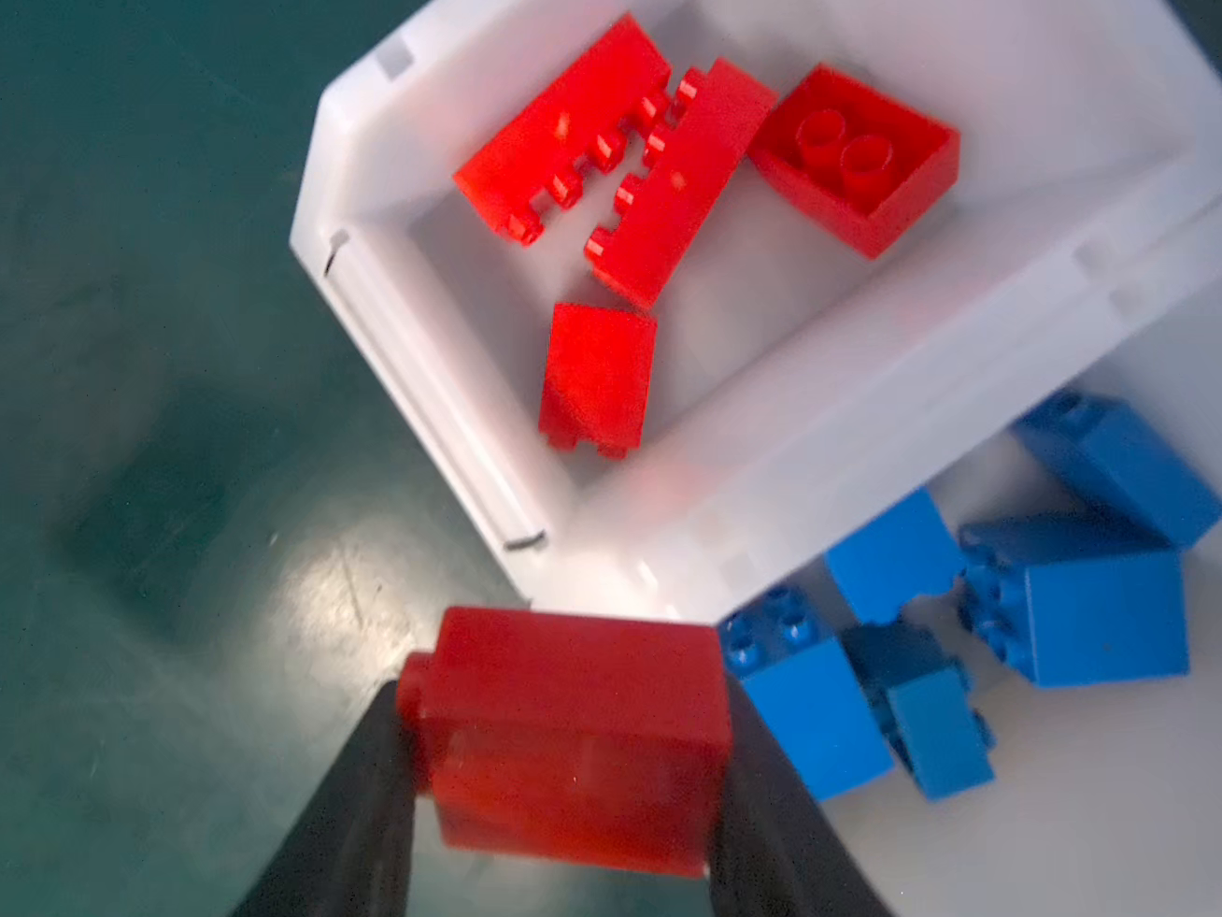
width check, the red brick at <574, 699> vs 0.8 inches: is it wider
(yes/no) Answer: yes
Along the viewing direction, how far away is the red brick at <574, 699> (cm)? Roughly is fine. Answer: 8
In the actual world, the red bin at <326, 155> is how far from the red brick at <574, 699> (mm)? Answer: 123
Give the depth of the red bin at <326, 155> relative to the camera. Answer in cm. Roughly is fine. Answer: 15
